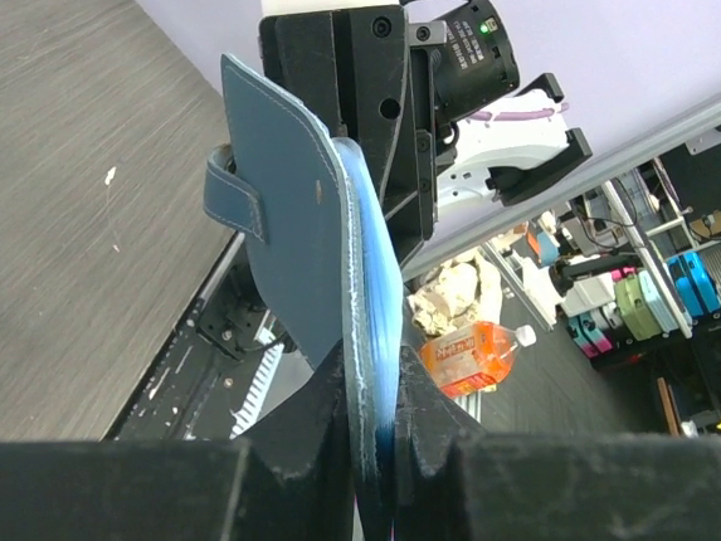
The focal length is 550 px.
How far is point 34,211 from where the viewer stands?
0.520 meters

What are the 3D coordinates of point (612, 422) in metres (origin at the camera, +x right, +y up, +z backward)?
(2.238, -1.346, -4.700)

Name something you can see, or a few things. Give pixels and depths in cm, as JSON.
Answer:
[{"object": "holder", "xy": [305, 229], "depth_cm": 15.4}]

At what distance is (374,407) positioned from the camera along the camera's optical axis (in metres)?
0.097

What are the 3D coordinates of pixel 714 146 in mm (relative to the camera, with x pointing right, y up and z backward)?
(582, 204, -871)

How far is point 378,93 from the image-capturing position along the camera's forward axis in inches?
8.20

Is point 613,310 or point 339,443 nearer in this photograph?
point 339,443

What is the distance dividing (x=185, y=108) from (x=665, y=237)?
15.694ft

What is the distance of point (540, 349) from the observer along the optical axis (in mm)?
4011

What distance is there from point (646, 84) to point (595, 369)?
4.628 metres

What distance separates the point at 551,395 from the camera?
3.796 meters

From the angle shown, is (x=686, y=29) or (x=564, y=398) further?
(x=564, y=398)

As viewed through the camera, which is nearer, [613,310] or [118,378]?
[118,378]

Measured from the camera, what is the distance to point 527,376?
11.825 feet

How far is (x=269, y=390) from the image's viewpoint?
0.654 metres

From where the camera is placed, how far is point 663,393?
286.3 cm

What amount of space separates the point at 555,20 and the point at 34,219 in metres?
0.652

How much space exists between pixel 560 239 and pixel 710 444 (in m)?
1.453
